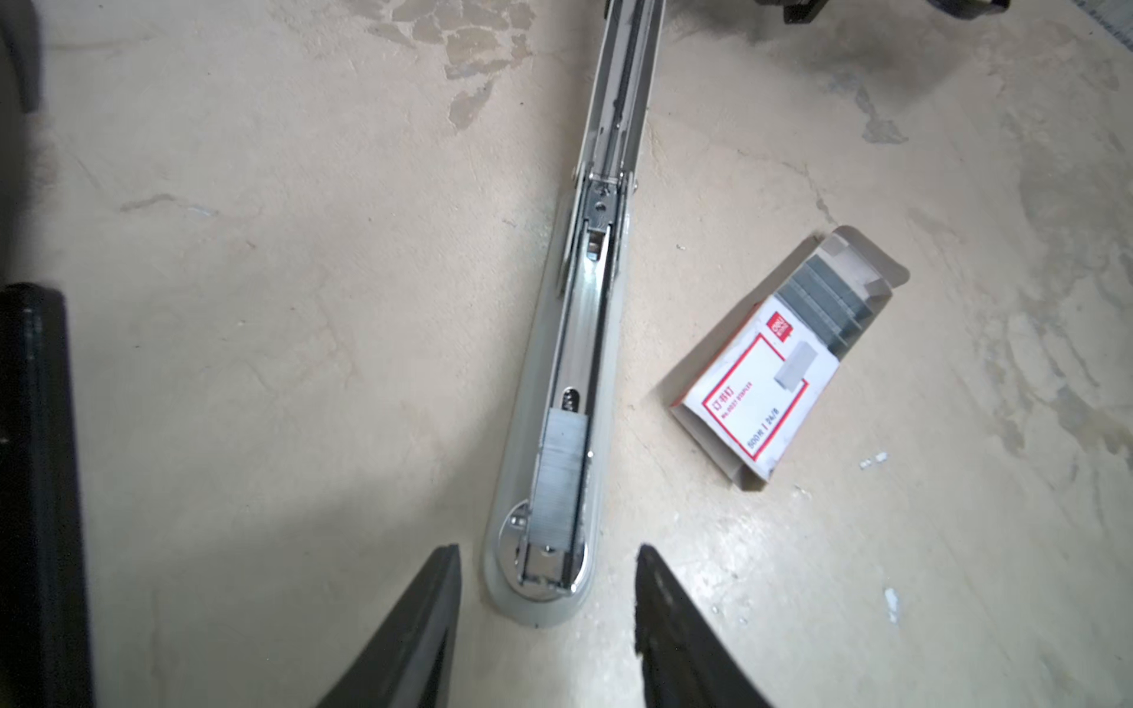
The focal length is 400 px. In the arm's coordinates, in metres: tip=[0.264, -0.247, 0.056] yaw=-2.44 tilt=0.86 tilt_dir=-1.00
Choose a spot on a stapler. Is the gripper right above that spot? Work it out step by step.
Stapler: pixel (589, 343)
Spot straight below the gripper: (524, 557)
Error right in the image ≈ 0.023 m
Error up in the image ≈ 0.067 m
Image right, in the arm's axes = (cos(yaw), sin(yaw)) = (cos(-2.44), sin(-2.44)) = (-0.764, -0.645)
Image up, in the arm's axes = (-sin(yaw), cos(yaw)) = (0.645, -0.764)
Move = error right × image right + error up × image up = 0.023 × (-0.764, -0.645) + 0.067 × (0.645, -0.764) = (0.026, -0.066) m
Goal = tip + move = (0.264, -0.247) + (0.026, -0.066) = (0.290, -0.313) m
Length of the move = √(0.026² + (-0.066)²) = 0.071 m
Lined up (within 0.02 m)? 0.071 ≥ 0.02, so no
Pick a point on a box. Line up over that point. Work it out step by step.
Box: pixel (761, 392)
Spot straight below the gripper: (524, 557)
Error right in the image ≈ 0.091 m
Error up in the image ≈ 0.052 m
Image right, in the arm's axes = (cos(yaw), sin(yaw)) = (cos(-2.44), sin(-2.44)) = (-0.764, -0.645)
Image up, in the arm's axes = (-sin(yaw), cos(yaw)) = (0.645, -0.764)
Move = error right × image right + error up × image up = 0.091 × (-0.764, -0.645) + 0.052 × (0.645, -0.764) = (-0.036, -0.098) m
Goal = tip + move = (0.264, -0.247) + (-0.036, -0.098) = (0.228, -0.345) m
Length of the move = √((-0.036)² + (-0.098)²) = 0.104 m
Lined up already (within 0.02 m)? 0.104 ≥ 0.02, so no
